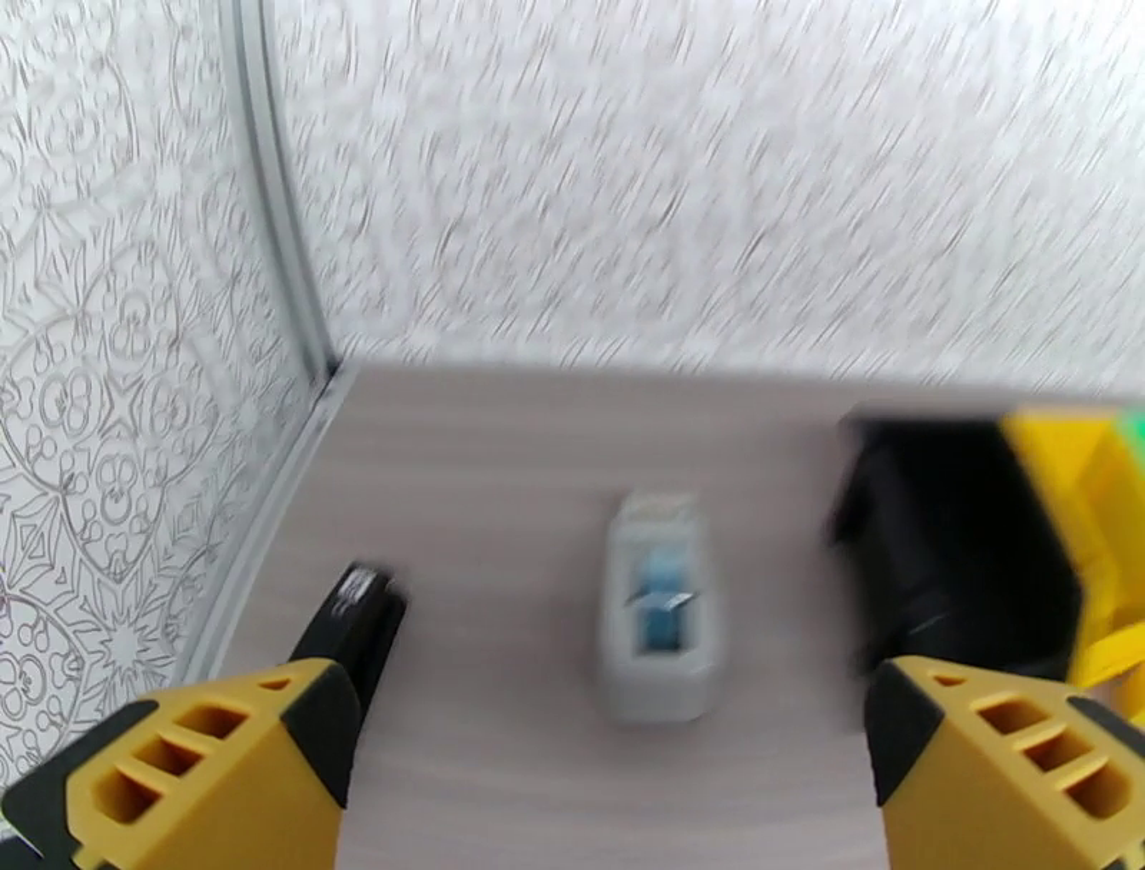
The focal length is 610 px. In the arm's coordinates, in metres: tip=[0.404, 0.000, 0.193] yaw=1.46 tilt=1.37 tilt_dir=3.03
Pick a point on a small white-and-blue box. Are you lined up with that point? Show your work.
Small white-and-blue box: pixel (657, 607)
Where the gripper would land, going straight down: (596, 868)
Error right in the image ≈ 0.029 m
Error up in the image ≈ 0.112 m
Image right, in the arm's axes = (cos(yaw), sin(yaw)) = (cos(1.46), sin(1.46)) = (0.111, 0.994)
Image up, in the arm's axes = (-sin(yaw), cos(yaw)) = (-0.994, 0.111)
Move = error right × image right + error up × image up = 0.029 × (0.111, 0.994) + 0.112 × (-0.994, 0.111) = (-0.108, 0.041) m
New position = tip + move = (0.404, 0.000) + (-0.108, 0.041) = (0.296, 0.041) m
Length of the move = √((-0.108)² + 0.041²) = 0.116 m
Lined up (within 0.02 m)? 0.116 ≥ 0.02, so no
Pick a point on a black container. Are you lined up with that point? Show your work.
Black container: pixel (951, 560)
Where the gripper would land, going straight down: (596, 868)
Error right in the image ≈ 0.234 m
Error up in the image ≈ 0.162 m
Image right, in the arm's axes = (cos(yaw), sin(yaw)) = (cos(1.46), sin(1.46)) = (0.111, 0.994)
Image up, in the arm's axes = (-sin(yaw), cos(yaw)) = (-0.994, 0.111)
Move = error right × image right + error up × image up = 0.234 × (0.111, 0.994) + 0.162 × (-0.994, 0.111) = (-0.135, 0.251) m
New position = tip + move = (0.404, 0.000) + (-0.135, 0.251) = (0.269, 0.251) m
Length of the move = √((-0.135)² + 0.251²) = 0.285 m
Lined up (within 0.02 m)? 0.285 ≥ 0.02, so no
